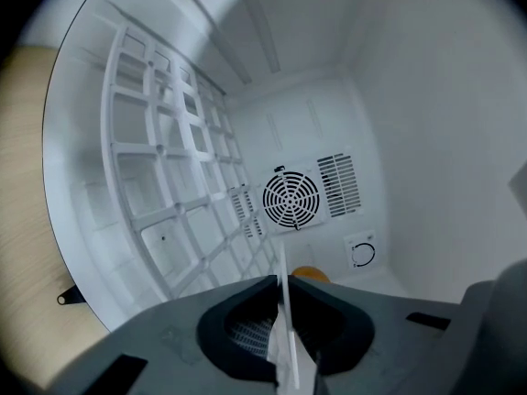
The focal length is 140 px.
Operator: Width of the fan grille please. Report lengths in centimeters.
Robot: 8 cm
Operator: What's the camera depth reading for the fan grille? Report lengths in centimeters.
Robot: 18 cm
